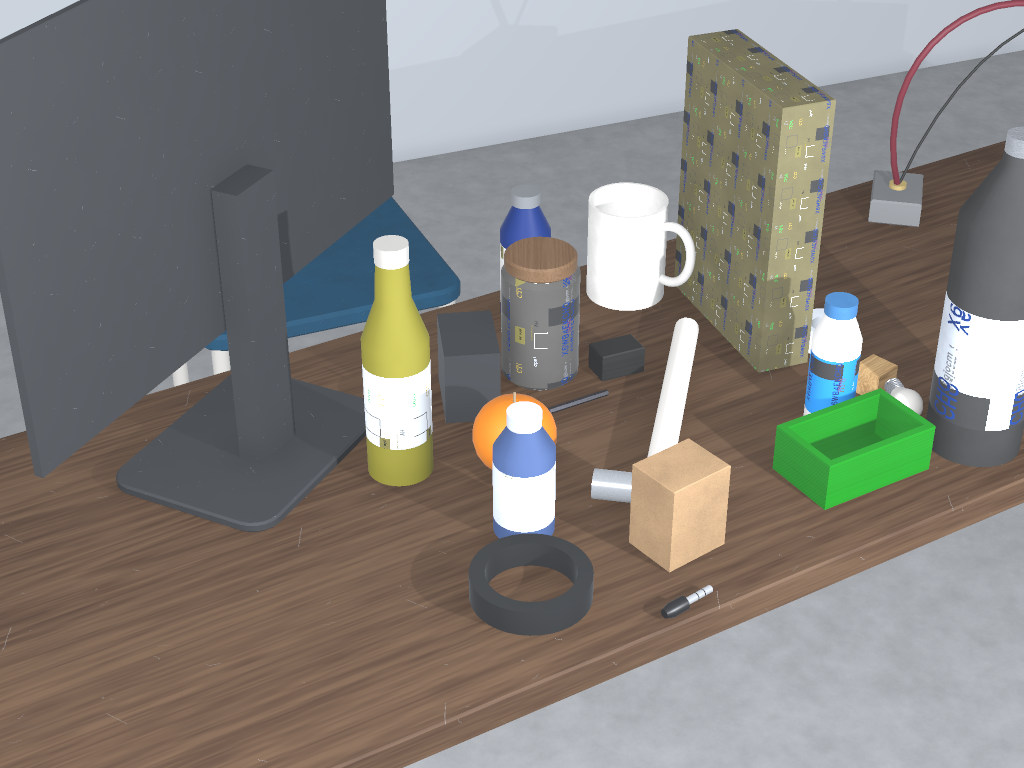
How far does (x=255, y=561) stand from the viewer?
1426 mm

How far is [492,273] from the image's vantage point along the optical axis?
371.9 centimetres

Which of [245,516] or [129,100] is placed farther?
[245,516]

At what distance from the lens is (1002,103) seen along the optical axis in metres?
4.511

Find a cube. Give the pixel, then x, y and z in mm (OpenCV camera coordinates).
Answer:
(874, 374), at (349, -9, 1620)

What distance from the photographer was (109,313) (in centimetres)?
130.8

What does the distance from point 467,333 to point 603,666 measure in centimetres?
39.7

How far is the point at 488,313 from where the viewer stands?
5.344 ft

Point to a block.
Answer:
(616,357)

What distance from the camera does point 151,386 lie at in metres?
1.384

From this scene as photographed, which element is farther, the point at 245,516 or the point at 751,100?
the point at 751,100

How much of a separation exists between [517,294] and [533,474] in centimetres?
24.9

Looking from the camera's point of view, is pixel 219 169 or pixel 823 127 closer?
pixel 219 169

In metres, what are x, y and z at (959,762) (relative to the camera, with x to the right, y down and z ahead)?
(0.656, 0.555, 2.467)

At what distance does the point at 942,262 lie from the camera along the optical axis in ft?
6.139

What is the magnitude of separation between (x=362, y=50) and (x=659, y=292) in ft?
1.408

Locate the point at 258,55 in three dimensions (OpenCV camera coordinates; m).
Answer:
(-0.213, -0.275, 1.410)

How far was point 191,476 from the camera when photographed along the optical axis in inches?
59.55

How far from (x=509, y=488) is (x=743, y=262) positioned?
0.396 meters
